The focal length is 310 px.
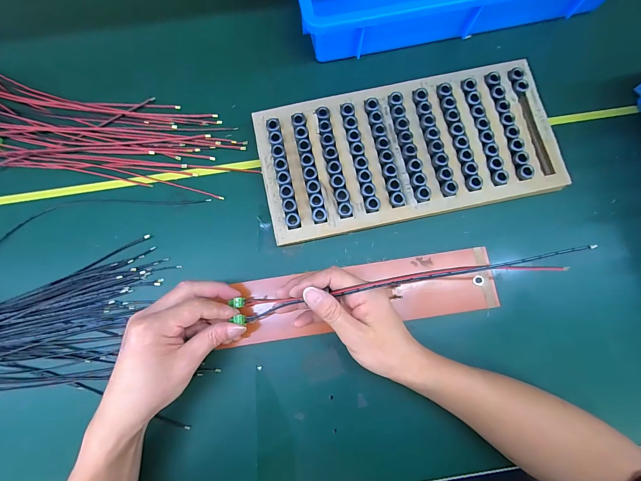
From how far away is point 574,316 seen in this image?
363mm

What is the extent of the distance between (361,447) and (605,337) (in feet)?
1.025

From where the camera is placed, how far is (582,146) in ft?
1.318

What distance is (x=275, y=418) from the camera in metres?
0.346

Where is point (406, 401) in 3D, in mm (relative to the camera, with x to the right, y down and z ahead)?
(95, 178, 341)

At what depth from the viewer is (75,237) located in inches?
15.18

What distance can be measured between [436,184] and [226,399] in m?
0.348

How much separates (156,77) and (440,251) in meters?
0.441

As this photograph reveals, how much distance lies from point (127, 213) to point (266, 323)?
8.76 inches

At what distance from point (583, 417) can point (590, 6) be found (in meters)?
0.494

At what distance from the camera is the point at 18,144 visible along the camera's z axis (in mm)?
401

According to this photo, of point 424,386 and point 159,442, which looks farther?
point 159,442

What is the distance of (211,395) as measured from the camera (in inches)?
13.75

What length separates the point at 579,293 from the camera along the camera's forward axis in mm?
365

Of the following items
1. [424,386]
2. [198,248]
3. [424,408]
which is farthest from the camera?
[198,248]

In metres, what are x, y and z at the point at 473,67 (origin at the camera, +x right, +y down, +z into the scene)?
(0.196, -0.221, 0.395)

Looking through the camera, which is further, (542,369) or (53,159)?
(53,159)

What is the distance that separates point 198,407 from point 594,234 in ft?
1.686

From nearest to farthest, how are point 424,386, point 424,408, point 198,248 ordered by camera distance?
point 424,386 → point 424,408 → point 198,248

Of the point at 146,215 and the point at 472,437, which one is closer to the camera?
the point at 472,437

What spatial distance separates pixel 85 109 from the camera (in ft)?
1.350

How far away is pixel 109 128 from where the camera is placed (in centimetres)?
40.8

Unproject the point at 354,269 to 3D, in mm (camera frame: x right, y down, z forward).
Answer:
(41, 35, 368)
